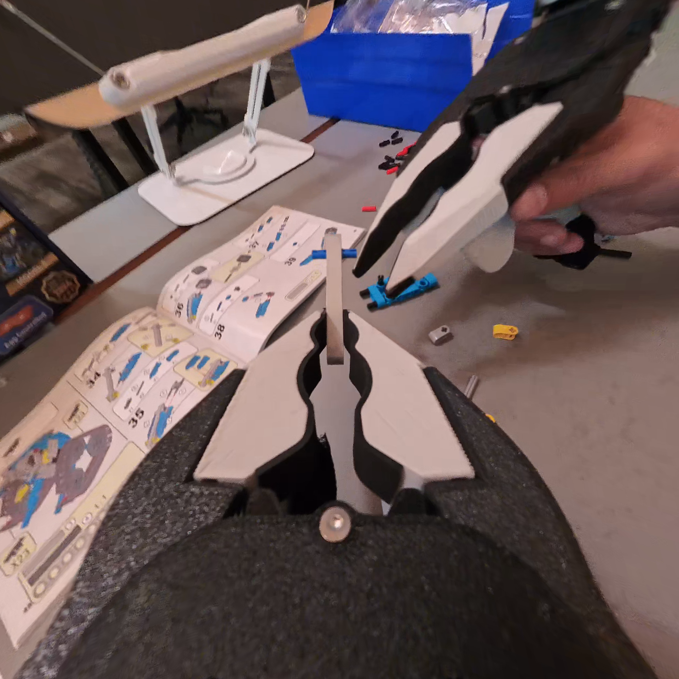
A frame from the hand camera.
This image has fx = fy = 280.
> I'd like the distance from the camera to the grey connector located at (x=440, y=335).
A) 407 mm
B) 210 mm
B
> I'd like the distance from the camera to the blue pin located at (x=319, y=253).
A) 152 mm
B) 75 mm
A
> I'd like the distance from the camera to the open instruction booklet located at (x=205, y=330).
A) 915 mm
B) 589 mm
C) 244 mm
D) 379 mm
C
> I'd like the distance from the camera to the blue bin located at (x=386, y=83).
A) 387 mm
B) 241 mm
A
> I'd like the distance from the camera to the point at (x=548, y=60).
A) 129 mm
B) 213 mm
A
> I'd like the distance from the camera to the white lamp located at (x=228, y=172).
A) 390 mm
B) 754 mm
A
